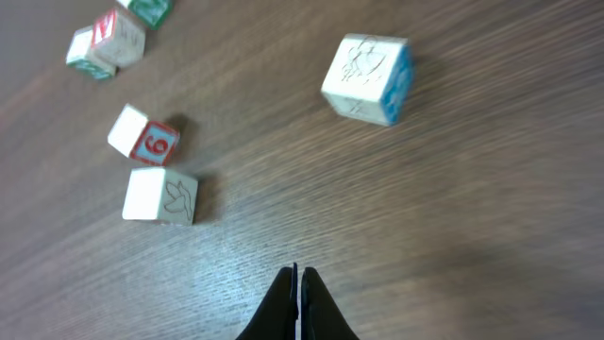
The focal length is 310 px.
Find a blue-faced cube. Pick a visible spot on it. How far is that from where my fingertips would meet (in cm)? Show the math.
Where the fingertips would meet: pixel (298, 281), depth ≈ 9.5 cm
Blue-faced cube: pixel (370, 75), depth ≈ 13.7 cm
Forward = object depth - fingertip depth = 13.7 - 9.5 = 4.2 cm
Right of the fingertips ≈ 3.2 cm
Down from the fingertips ≈ -7.7 cm
Total distance = √(forward² + right² + down²) = √(4.2² + 3.2² + (-7.7)²) = 9.3 cm
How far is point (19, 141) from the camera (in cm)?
33.8
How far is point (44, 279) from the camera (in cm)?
24.8
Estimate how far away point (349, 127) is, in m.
0.168
